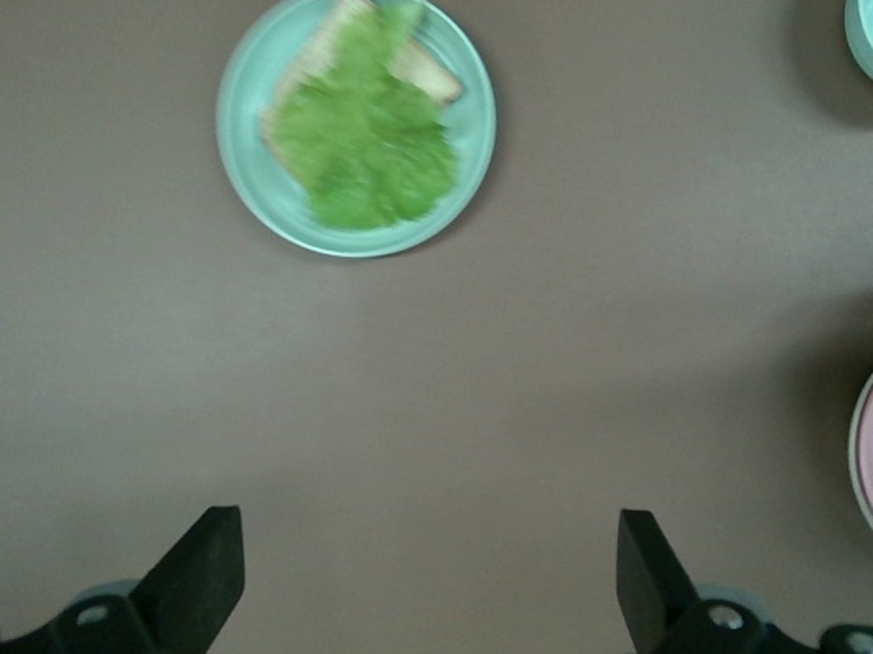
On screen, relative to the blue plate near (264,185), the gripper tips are lower.
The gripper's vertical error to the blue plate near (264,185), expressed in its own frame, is 0.125m up.
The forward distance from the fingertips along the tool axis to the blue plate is 0.317m.
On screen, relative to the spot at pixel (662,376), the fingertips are lower.
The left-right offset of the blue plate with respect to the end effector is 0.141m to the left.
